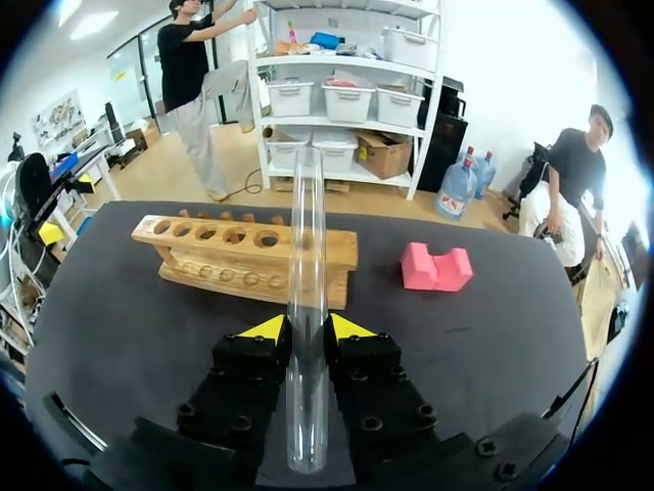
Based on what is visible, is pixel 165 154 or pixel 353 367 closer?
pixel 353 367

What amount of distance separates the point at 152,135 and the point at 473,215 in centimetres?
465.8

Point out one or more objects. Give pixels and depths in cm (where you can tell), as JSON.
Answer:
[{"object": "wooden rack", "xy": [246, 257], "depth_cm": 17.0}, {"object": "clear glass test tube", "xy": [308, 297]}, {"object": "pink notched block", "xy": [436, 268], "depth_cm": 23.6}]

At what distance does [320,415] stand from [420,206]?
1.71 metres

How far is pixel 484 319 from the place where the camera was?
0.655ft

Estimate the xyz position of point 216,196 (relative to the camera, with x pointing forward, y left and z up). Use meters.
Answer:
(1.570, 0.778, 0.330)

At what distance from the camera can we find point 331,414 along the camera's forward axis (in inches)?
5.70

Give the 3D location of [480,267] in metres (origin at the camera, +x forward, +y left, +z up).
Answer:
(0.256, -0.253, -0.044)

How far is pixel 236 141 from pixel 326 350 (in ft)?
9.13

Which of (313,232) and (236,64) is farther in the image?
(236,64)

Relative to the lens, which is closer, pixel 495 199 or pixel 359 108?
pixel 359 108

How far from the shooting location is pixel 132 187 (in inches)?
72.30

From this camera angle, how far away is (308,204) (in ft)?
0.41

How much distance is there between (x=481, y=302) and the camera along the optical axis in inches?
8.56

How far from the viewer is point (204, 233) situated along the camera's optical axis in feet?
0.62

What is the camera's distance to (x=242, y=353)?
0.07m

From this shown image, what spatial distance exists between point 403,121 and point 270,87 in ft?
2.77

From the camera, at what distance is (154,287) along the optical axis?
227 millimetres
